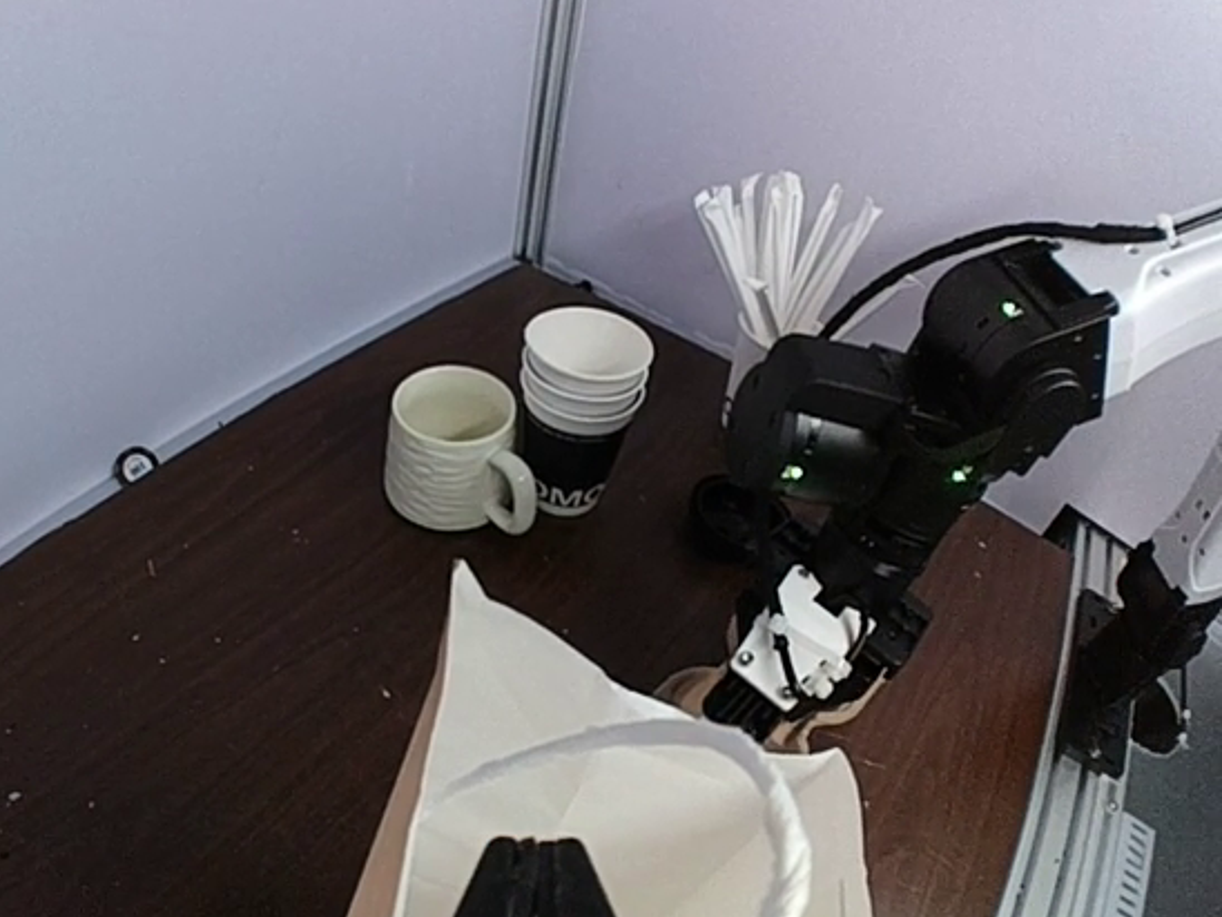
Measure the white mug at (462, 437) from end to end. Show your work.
Real size ~ 12.3 cm
Endpoints: (457, 528), (466, 366)
Size in pixels = sqrt((466 - 457)**2 + (528 - 366)**2) = 162 px
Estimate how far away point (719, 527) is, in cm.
58.1
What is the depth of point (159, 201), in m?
0.492
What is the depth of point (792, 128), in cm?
65.6
